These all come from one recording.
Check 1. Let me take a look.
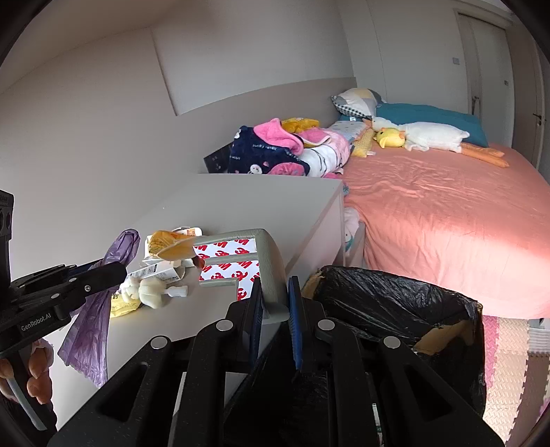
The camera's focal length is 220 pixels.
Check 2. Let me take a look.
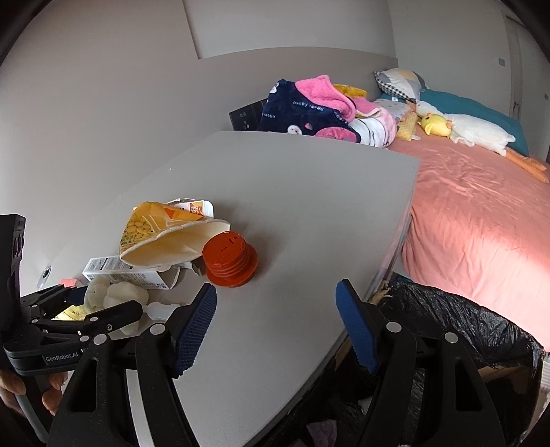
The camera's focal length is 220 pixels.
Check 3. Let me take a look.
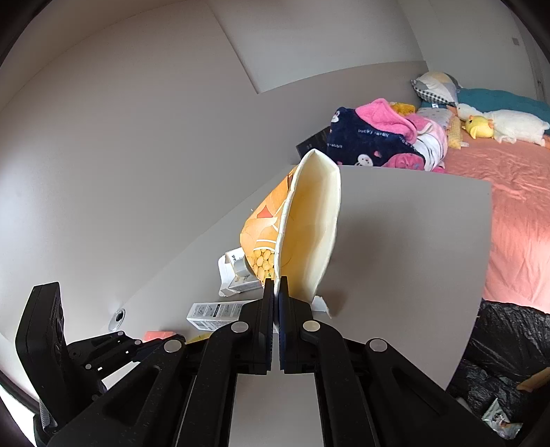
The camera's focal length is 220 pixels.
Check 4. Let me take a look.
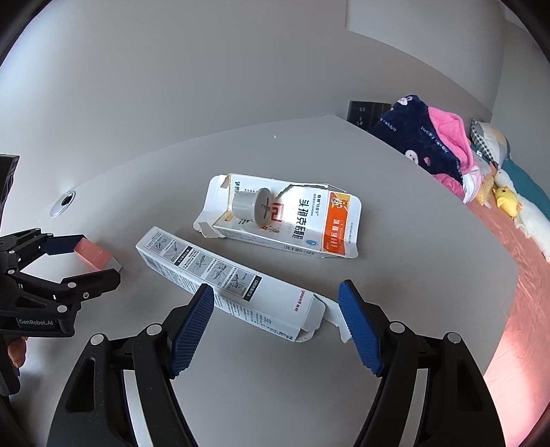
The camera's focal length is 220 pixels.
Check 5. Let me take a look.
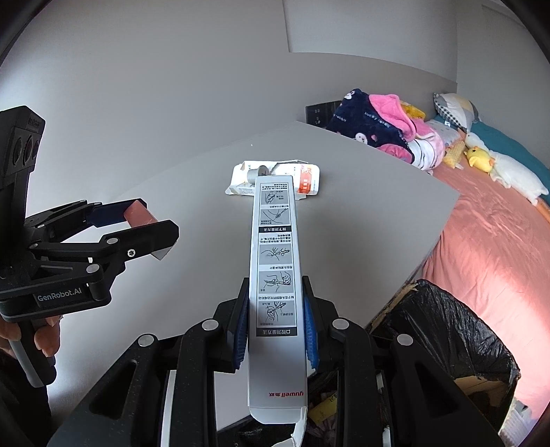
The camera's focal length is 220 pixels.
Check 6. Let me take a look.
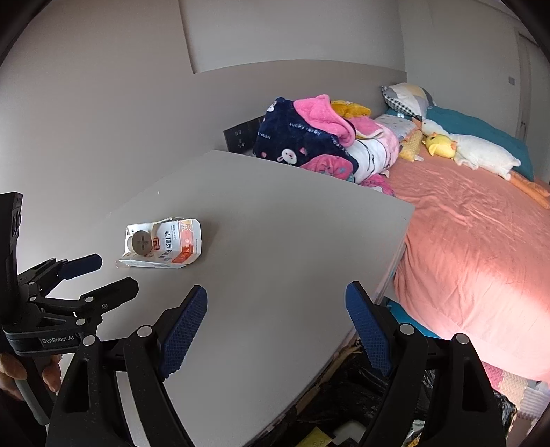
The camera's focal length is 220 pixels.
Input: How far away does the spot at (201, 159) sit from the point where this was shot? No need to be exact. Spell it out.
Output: four hundred ninety-four millimetres
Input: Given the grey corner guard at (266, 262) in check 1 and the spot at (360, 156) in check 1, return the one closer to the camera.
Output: the grey corner guard at (266, 262) in check 1
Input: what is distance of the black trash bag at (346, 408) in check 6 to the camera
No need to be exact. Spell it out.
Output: two hundred twenty-seven millimetres
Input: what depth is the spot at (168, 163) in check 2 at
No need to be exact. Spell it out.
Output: four hundred forty-four millimetres
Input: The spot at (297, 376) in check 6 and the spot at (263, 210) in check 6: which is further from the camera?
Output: the spot at (263, 210) in check 6
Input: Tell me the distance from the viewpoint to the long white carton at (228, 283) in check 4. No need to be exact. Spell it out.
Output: one hundred thirty-one millimetres
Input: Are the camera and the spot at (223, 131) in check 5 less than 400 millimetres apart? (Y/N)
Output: N
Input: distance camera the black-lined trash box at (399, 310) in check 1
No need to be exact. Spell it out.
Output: three hundred eleven millimetres
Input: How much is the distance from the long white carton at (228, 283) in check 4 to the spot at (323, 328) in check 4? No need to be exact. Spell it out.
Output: seventy-four millimetres
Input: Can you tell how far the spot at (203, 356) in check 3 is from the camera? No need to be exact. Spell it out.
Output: fifty-nine millimetres
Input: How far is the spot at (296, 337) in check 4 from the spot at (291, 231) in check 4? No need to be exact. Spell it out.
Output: eighty-eight millimetres
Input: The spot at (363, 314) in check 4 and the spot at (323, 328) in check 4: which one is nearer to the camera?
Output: the spot at (363, 314) in check 4
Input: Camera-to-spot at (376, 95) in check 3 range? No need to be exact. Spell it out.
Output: eight hundred fourteen millimetres
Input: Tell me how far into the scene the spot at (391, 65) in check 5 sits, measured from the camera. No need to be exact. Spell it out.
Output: six hundred ninety millimetres
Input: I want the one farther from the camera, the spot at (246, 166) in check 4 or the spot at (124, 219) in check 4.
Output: the spot at (246, 166) in check 4
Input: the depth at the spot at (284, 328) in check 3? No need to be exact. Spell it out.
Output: eighty millimetres
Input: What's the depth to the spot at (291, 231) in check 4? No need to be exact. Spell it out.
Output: one hundred eighty-three millimetres
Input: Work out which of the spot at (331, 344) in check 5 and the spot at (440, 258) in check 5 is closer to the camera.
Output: the spot at (331, 344) in check 5
